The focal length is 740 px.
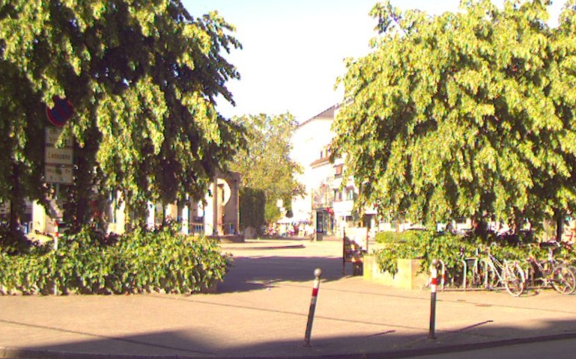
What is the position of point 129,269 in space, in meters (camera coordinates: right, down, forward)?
(-3.14, 1.71, 14.40)

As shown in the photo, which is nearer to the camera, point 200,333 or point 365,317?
point 200,333

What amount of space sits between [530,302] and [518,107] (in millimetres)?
4926

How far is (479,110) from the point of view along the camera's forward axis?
56.3 ft

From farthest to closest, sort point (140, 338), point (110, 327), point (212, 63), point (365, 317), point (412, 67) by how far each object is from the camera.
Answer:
1. point (412, 67)
2. point (212, 63)
3. point (365, 317)
4. point (110, 327)
5. point (140, 338)

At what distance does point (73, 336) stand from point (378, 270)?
9743 millimetres

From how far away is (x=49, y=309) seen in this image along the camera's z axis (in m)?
11.4

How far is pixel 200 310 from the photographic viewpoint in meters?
11.7

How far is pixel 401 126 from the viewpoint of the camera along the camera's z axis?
57.2 feet

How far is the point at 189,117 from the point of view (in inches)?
591

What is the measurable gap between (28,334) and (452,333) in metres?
5.67

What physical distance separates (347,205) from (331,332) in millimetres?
8028

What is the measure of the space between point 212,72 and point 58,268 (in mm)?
5327

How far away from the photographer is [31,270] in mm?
13644

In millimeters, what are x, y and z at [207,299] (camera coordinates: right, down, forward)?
(-1420, 2056, 12962)

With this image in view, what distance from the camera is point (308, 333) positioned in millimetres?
10009

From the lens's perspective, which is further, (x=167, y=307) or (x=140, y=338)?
(x=167, y=307)

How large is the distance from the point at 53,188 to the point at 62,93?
2.01 meters

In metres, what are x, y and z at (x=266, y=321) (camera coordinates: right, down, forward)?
(-0.32, 2.02, 10.79)

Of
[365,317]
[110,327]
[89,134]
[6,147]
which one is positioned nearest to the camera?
[110,327]

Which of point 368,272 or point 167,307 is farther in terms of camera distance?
point 368,272

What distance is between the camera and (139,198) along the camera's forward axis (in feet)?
49.2

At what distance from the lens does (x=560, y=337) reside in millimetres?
10410
